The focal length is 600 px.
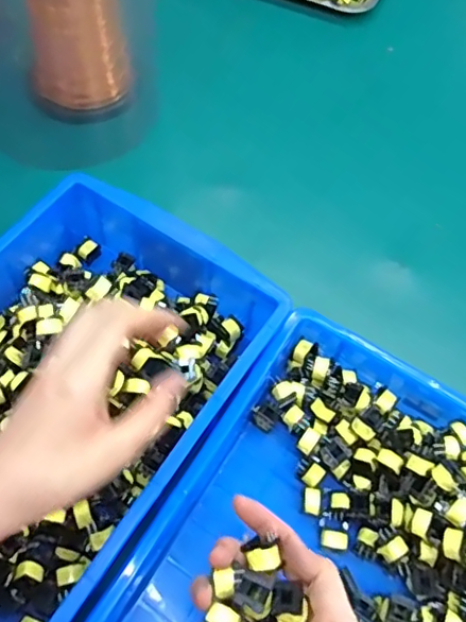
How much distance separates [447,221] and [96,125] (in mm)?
447

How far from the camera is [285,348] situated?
51.1 centimetres

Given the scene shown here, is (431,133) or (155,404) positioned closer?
(155,404)

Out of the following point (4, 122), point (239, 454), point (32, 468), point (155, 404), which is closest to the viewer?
point (32, 468)

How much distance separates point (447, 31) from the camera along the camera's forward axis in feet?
2.493

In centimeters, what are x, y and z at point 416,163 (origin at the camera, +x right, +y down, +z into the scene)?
(23.5, -19.0, 77.2)

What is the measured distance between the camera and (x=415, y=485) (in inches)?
17.62

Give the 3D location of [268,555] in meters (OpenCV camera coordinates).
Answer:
(0.020, 0.142, 0.363)

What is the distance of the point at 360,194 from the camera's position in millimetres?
776

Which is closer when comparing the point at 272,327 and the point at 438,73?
the point at 272,327

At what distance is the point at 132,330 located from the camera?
33.2 cm

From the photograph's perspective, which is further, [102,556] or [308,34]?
[308,34]

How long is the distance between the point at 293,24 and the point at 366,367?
50.2 cm

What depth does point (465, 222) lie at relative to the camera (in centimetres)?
75.3

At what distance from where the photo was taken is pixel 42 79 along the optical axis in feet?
2.107

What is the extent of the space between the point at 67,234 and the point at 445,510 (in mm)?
386

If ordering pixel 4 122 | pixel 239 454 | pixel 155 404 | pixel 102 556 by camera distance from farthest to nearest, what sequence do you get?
pixel 4 122
pixel 239 454
pixel 102 556
pixel 155 404

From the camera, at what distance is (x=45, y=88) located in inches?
25.62

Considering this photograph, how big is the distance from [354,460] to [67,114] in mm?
485

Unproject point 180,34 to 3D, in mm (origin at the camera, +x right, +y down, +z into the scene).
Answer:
(-69, -370, 769)

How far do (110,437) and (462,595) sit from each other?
0.274 meters

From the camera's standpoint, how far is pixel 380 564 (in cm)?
46.8

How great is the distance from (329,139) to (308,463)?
46.1cm
